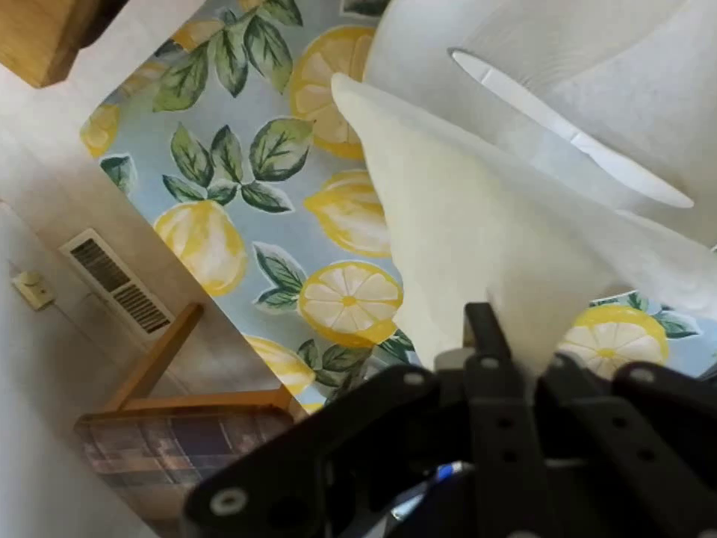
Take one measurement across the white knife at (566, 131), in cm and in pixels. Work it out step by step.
Real span: about 15.7 cm
Edge pixels: (450, 53), (680, 207)
Span in pixels = sqrt((680 - 450)^2 + (207 - 53)^2) = 277 px
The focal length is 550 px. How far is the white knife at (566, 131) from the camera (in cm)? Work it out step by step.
Depth = focal length * real span / span in pixels = 550 * 15.7 / 277 = 31.2 cm
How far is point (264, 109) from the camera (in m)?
0.334
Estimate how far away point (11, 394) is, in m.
1.196
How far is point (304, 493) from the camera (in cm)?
8.8
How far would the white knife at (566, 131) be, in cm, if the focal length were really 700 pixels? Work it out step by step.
Depth = focal length * real span / span in pixels = 700 * 15.7 / 277 = 39.7 cm
